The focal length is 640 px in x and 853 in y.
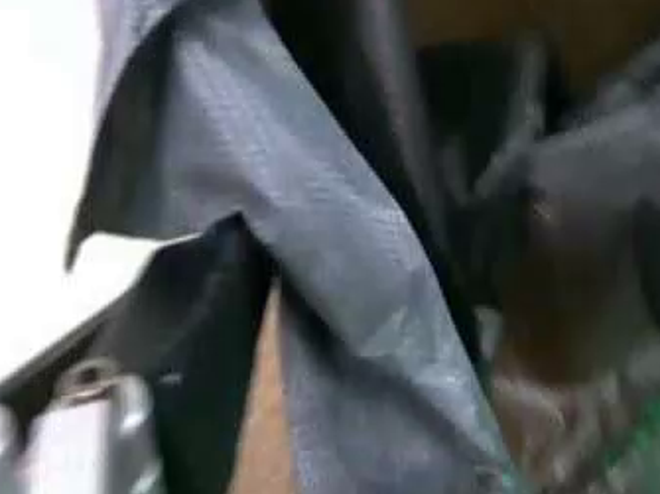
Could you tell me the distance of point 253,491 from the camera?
1.469 ft

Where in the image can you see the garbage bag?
[347, 252]

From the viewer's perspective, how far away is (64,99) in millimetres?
460

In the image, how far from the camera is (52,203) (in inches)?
18.84

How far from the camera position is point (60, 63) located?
452 millimetres

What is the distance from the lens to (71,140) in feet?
1.550

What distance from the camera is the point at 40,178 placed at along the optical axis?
1.534 feet

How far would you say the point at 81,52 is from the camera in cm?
45.8
